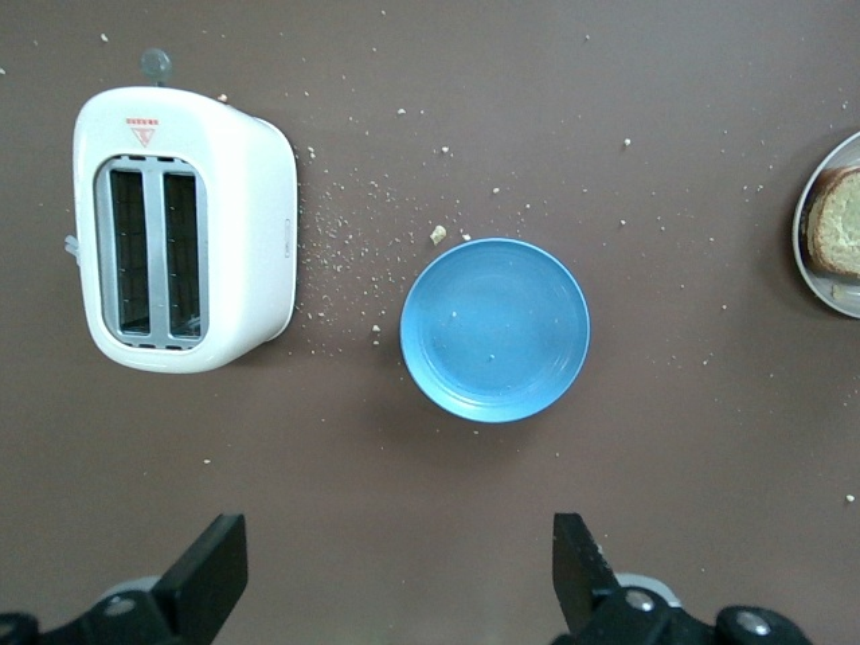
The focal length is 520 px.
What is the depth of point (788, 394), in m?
0.575
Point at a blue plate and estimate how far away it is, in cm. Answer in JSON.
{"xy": [493, 323], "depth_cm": 56.1}
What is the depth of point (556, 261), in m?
0.525
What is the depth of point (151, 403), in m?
0.596
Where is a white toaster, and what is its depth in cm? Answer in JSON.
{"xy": [186, 208], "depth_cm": 41.3}
